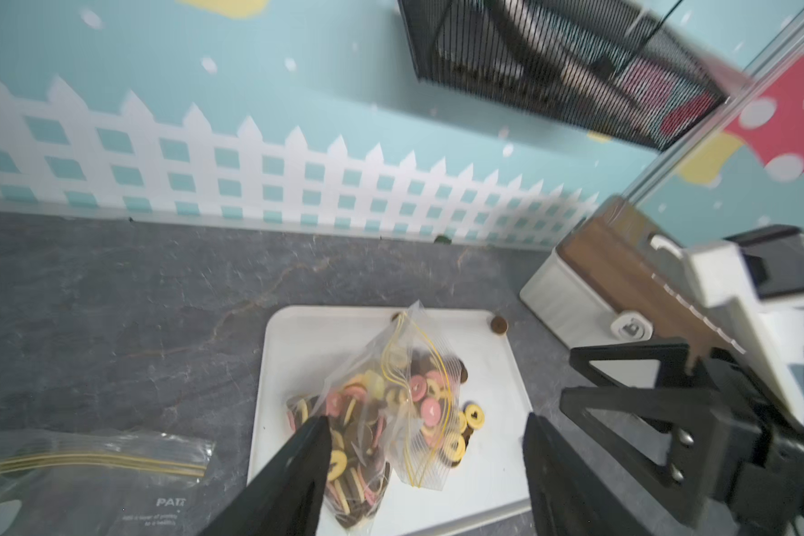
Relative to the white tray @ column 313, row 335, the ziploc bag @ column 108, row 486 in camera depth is closer.
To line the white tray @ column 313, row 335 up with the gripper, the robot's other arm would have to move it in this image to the right.
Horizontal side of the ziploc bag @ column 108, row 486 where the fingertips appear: right
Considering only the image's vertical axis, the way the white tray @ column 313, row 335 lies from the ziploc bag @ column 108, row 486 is up.
